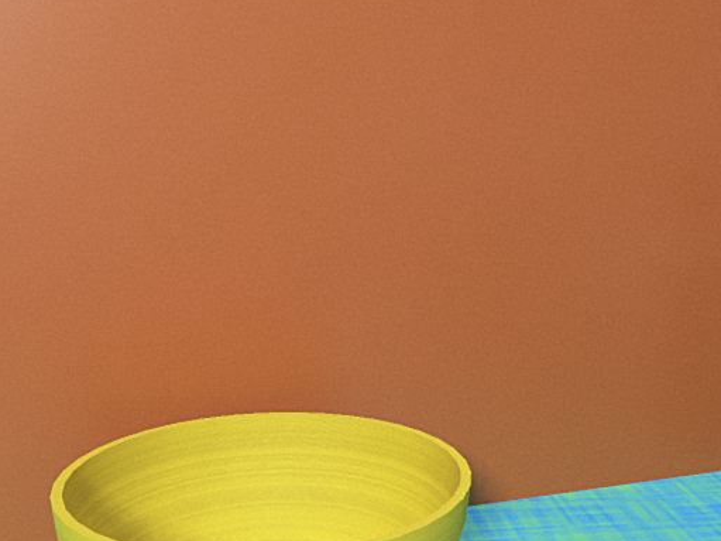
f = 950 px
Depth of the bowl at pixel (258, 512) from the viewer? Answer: 33.8 cm
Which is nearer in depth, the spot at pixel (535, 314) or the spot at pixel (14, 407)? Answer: the spot at pixel (14, 407)
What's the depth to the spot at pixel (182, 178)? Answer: 34.0 cm
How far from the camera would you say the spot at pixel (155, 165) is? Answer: 33.6 cm
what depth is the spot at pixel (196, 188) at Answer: 34.2 cm
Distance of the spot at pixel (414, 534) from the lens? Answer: 24.3 cm
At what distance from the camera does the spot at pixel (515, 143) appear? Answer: 37.6 cm
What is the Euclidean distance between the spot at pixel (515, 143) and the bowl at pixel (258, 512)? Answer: 17.2 cm
